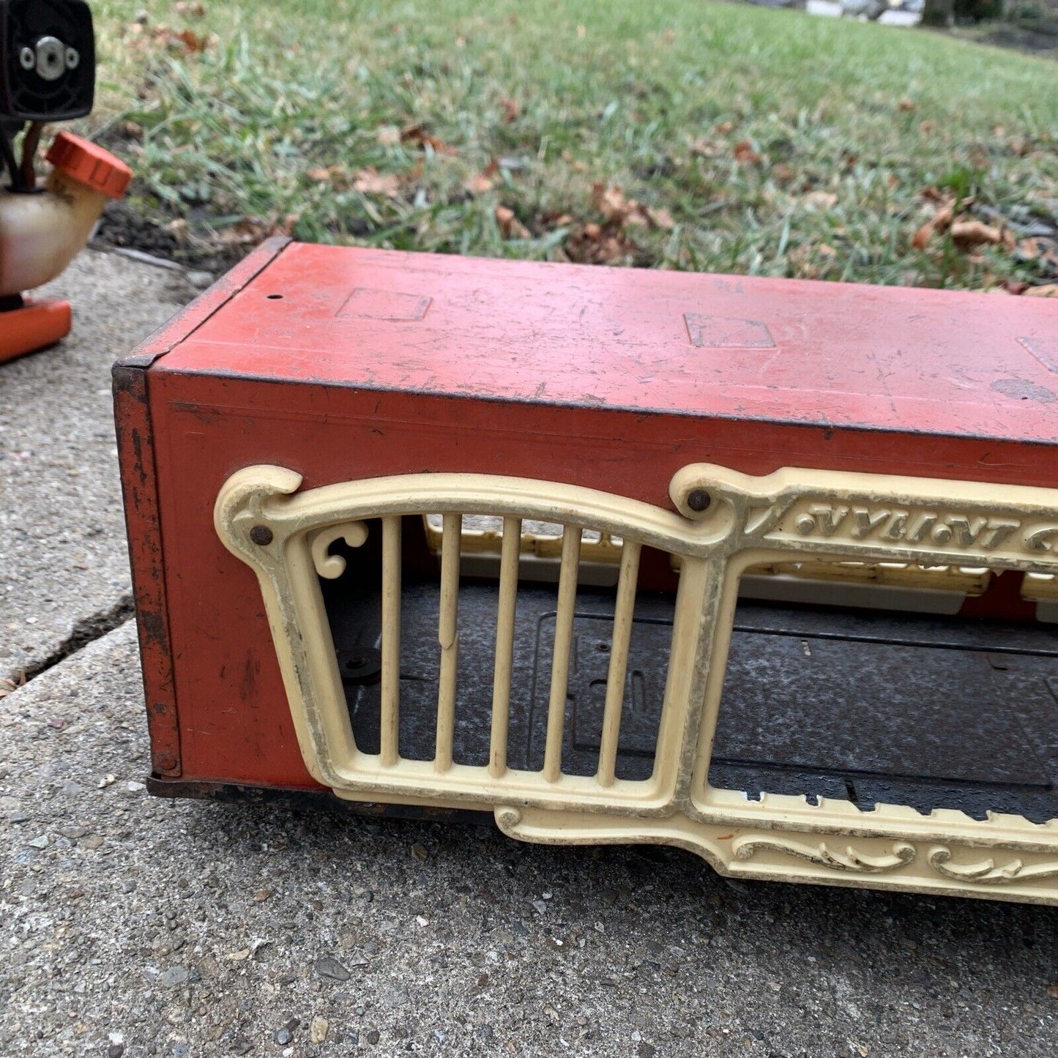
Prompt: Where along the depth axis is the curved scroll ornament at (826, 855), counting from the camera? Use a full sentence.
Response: The curved scroll ornament at (826, 855) has a depth from the camera of 49.7 cm.

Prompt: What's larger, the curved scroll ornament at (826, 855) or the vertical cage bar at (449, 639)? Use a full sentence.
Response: Setting the curved scroll ornament at (826, 855) against the vertical cage bar at (449, 639), the bigger one is the vertical cage bar.

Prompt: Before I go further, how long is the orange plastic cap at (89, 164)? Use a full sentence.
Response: The real-world length of the orange plastic cap at (89, 164) comes to approximately 4.1 cm.

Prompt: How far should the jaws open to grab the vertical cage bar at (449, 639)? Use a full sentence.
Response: Measured across, the vertical cage bar at (449, 639) comes to 0.6 cm.

